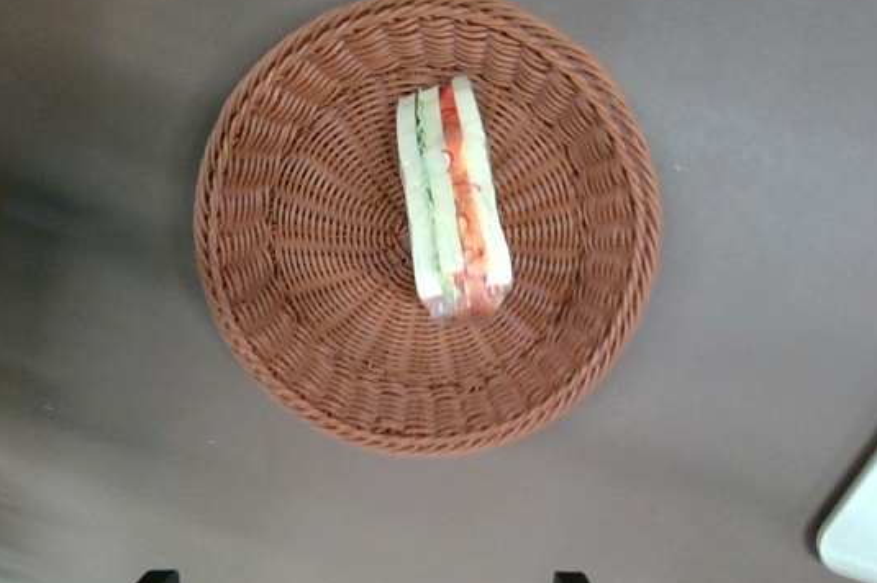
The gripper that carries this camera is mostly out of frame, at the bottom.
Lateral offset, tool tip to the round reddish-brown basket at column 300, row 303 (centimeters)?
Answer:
Left 7.2 centimeters.
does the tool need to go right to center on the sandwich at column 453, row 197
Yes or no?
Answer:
Yes.
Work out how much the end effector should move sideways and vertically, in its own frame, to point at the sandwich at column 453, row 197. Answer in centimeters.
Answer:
Right 3.2 centimeters and up 11.8 centimeters.
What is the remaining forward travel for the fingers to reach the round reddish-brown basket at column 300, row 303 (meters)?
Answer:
0.314 meters.
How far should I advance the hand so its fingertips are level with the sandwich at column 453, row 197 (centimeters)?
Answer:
20.8 centimeters.
